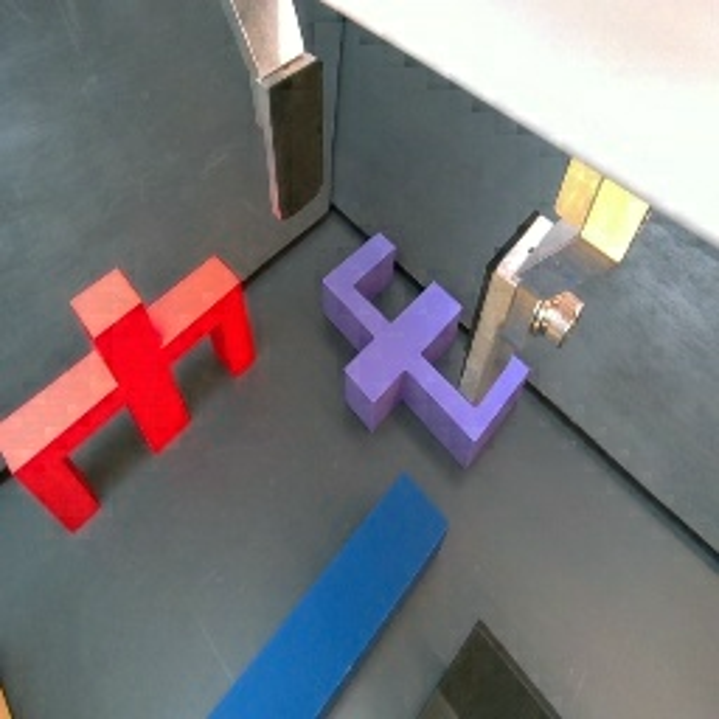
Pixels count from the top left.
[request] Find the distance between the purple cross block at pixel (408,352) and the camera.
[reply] around 12.8 inches
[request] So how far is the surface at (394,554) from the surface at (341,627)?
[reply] around 1.7 inches
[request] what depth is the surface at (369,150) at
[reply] around 15.4 inches
